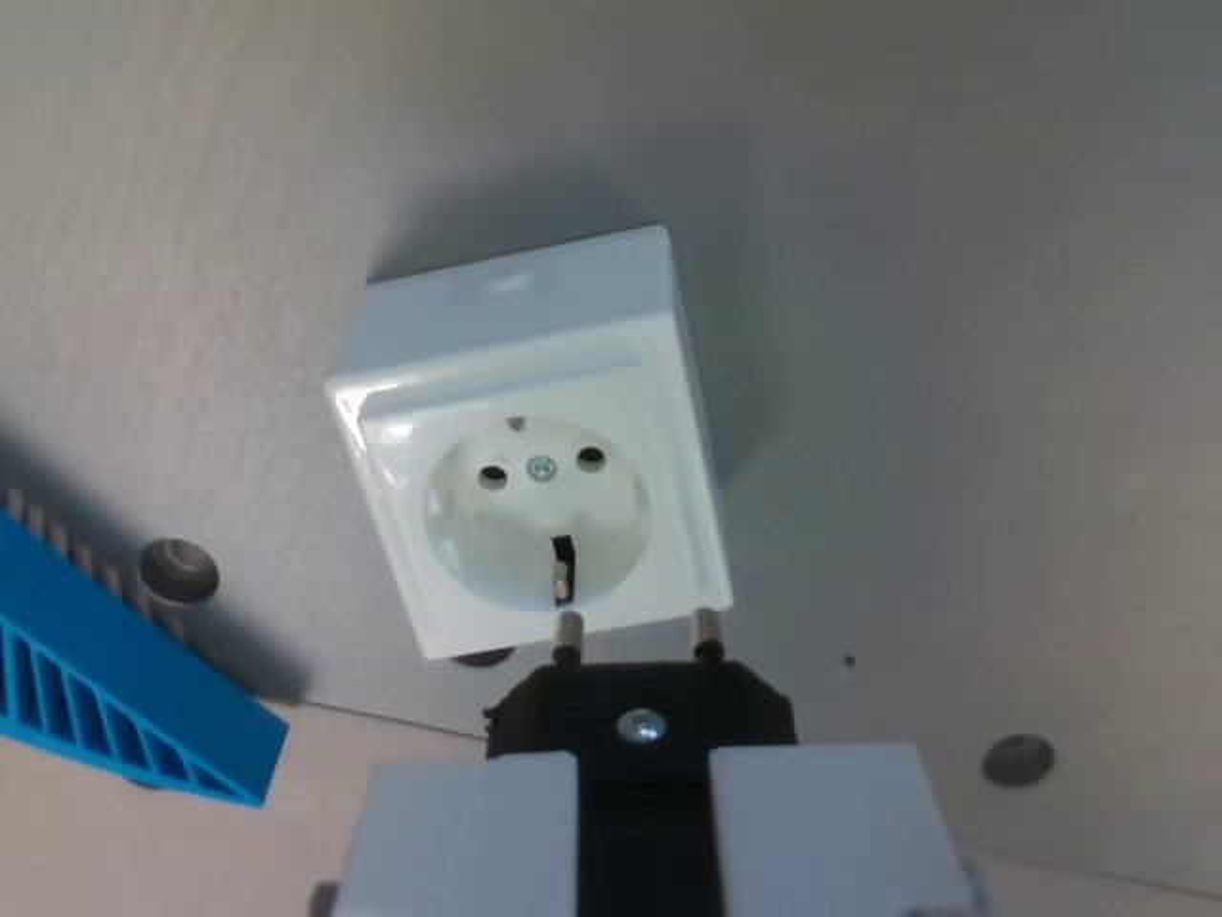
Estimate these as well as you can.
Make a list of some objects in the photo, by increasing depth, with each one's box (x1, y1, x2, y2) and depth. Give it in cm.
white power socket: [327, 227, 731, 657], 21.1 cm
blue plastic part: [0, 514, 288, 806], 24.1 cm

